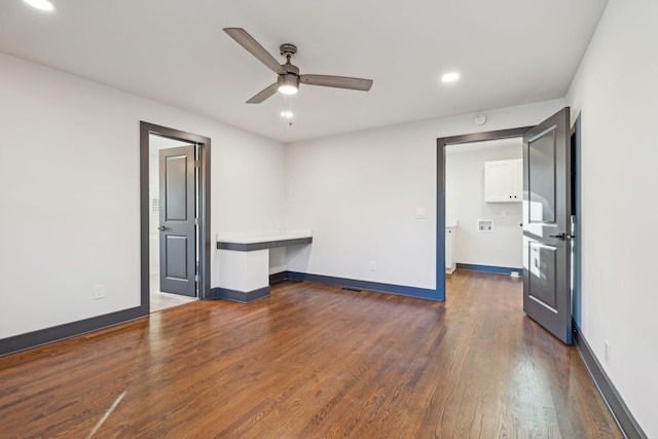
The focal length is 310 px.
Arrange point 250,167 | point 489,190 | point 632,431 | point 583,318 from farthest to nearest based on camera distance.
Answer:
point 489,190 > point 250,167 > point 583,318 > point 632,431

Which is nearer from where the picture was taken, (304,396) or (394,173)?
(304,396)

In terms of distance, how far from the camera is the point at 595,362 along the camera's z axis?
2.18 meters

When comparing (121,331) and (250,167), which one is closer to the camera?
(121,331)

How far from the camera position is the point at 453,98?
3486 millimetres

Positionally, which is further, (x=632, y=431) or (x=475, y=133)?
(x=475, y=133)

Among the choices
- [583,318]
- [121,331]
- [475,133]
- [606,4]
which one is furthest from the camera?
[475,133]

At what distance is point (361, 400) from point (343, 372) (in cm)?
36

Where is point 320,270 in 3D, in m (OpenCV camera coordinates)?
(-0.15, 0.88, 5.31)

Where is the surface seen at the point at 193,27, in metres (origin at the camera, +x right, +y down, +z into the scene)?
(-0.96, -1.37, 2.20)

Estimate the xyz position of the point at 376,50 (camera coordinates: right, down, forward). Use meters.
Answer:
(0.39, -1.36, 2.50)

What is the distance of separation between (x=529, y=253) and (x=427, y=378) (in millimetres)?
2116

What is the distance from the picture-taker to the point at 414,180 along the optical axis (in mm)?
4410

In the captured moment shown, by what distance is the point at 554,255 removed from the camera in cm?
293

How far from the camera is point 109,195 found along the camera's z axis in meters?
3.19

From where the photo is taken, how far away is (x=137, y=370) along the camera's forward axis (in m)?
2.31

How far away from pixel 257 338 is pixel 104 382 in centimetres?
118

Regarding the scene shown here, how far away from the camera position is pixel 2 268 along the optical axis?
2.54 metres

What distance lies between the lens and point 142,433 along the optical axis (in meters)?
1.64

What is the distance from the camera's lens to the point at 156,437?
1.61 meters

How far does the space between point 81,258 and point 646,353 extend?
418 centimetres

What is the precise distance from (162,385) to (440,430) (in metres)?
1.79

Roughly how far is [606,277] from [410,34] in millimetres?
2129
